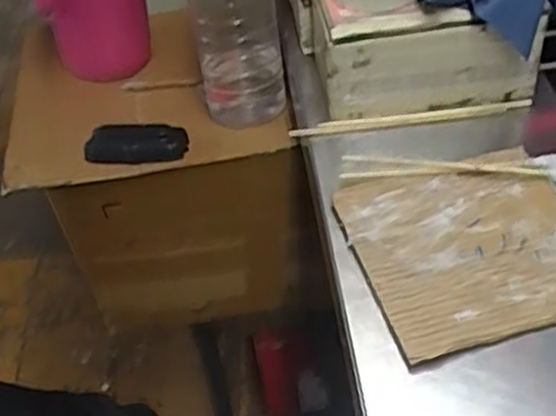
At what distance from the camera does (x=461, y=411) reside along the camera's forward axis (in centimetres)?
45.5

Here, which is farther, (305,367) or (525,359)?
(305,367)

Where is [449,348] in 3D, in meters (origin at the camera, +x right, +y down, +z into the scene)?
(0.116, 0.095, 0.488)

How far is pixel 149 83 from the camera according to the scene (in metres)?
0.932

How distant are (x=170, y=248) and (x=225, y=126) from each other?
163 mm

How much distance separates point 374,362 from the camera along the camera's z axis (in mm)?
491

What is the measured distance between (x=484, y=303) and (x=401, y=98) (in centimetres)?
23.7

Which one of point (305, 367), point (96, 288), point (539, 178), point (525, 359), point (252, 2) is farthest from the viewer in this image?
point (305, 367)

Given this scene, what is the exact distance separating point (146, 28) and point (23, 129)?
261 millimetres

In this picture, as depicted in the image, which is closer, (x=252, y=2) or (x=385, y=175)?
(x=385, y=175)

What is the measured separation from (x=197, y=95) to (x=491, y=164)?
0.409m

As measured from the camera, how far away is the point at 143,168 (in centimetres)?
79.8

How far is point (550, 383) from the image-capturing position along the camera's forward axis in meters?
0.463

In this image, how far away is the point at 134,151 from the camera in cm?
78.9

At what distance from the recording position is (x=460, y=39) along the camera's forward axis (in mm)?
647

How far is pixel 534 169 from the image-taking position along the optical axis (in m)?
0.607

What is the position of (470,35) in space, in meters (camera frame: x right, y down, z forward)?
(0.167, -0.149, 0.644)

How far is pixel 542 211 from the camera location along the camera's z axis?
0.574 m

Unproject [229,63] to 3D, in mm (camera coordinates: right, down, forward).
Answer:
(-56, -162, 839)

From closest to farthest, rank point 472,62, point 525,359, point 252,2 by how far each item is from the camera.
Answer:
point 525,359 < point 472,62 < point 252,2

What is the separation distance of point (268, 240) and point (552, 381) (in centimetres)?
46.6

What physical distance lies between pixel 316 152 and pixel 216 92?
21.5 centimetres

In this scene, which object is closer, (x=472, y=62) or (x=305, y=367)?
(x=472, y=62)
